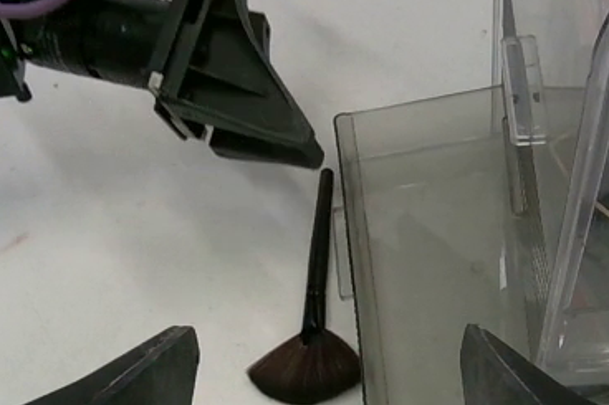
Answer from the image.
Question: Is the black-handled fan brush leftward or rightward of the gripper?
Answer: Left.

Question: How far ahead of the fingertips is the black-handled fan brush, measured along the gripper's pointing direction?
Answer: 13.4 cm.

